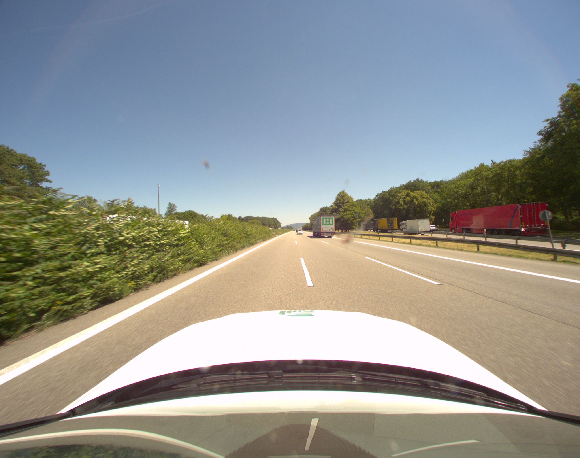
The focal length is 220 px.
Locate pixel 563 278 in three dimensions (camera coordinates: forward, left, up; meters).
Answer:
(6.46, -8.03, -1.51)

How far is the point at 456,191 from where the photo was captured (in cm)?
5023

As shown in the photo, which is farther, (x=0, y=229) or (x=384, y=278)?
(x=384, y=278)

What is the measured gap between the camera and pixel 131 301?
476 centimetres

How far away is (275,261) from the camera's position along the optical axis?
10619 millimetres

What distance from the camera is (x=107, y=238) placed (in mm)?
5613

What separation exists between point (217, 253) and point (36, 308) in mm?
8299

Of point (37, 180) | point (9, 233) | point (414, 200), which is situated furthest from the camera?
point (414, 200)

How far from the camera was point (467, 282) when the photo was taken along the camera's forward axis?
6064mm

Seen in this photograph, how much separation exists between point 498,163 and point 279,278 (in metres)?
45.2

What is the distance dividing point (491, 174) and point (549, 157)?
622cm

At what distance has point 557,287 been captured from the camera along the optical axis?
542 cm

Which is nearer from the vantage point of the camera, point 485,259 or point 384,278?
point 384,278

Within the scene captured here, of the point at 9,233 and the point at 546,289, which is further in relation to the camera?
the point at 546,289

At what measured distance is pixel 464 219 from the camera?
36.0 meters

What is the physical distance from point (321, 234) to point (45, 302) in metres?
36.2

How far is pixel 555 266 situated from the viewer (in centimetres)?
818

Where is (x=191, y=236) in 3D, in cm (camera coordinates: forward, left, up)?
(1022, 482, -43)

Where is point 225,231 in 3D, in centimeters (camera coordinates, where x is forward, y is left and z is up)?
(1465, 460, -26)

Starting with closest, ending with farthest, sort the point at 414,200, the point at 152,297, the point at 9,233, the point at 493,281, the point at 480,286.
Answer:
the point at 9,233 → the point at 152,297 → the point at 480,286 → the point at 493,281 → the point at 414,200

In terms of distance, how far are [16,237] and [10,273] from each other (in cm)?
82

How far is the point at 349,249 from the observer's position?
53.1 ft

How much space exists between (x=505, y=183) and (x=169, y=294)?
4584cm
